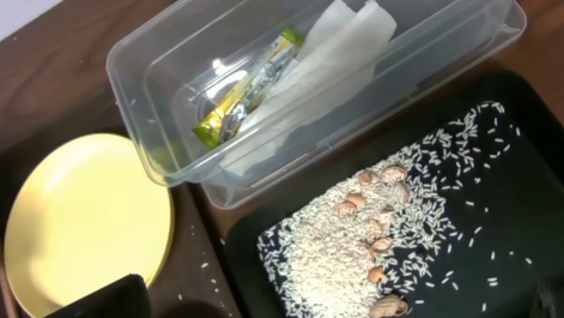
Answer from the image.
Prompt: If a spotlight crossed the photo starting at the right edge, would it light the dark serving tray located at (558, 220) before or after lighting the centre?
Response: before

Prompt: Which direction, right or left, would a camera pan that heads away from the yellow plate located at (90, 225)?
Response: right

